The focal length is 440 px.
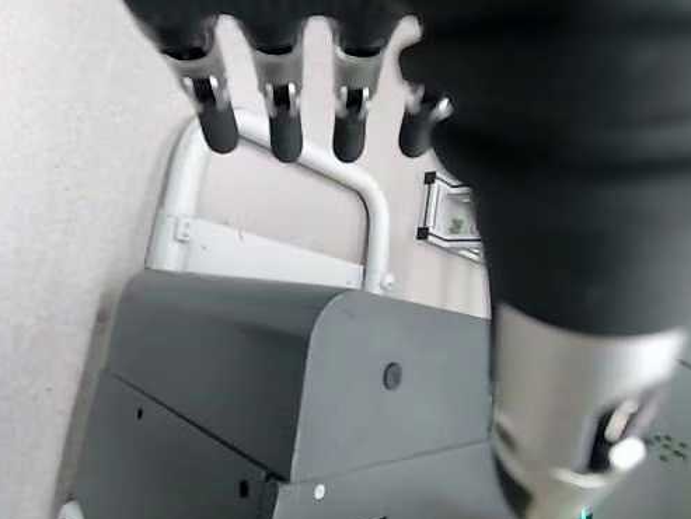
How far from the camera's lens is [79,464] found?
0.54 meters

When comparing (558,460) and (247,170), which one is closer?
(558,460)

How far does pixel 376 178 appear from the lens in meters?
1.15

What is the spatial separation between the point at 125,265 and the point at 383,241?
0.63 metres

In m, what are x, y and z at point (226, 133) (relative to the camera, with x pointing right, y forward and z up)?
(-0.047, 0.172, 0.049)

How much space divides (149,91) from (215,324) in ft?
1.55

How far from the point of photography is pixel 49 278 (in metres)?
0.59

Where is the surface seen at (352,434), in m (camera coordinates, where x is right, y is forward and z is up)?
(0.006, 0.348, -0.141)

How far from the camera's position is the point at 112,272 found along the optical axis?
0.65 m

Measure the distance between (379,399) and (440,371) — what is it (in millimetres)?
96

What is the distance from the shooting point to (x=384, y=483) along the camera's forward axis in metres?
0.37

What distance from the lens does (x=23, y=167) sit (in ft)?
1.87

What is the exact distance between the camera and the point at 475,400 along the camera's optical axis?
48.2cm

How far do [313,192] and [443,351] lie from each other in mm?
605

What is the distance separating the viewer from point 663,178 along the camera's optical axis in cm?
4.9

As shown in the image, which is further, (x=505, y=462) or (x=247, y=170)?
(x=247, y=170)

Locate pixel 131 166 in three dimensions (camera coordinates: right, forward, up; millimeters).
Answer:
(-332, 677, 144)

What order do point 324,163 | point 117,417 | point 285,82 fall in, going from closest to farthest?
1. point 285,82
2. point 117,417
3. point 324,163

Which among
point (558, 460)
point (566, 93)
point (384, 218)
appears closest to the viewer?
point (566, 93)

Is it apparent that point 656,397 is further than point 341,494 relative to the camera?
No

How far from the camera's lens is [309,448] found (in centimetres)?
31.5

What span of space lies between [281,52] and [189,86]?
31 millimetres
